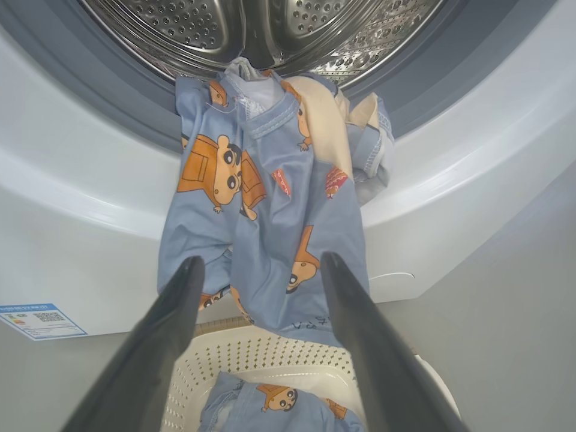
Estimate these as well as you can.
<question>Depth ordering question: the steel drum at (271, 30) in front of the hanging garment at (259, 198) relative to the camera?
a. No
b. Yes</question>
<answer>a.</answer>
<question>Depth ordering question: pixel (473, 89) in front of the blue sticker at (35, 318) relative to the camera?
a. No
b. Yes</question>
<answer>b.</answer>
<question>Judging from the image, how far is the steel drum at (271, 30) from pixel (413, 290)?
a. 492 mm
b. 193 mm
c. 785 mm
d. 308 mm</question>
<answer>a.</answer>
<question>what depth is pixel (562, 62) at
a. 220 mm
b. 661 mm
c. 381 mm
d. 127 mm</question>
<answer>a.</answer>
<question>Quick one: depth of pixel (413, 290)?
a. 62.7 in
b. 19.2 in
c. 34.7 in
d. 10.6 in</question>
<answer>b.</answer>
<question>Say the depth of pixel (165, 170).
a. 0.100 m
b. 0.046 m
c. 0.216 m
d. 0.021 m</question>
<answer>c.</answer>
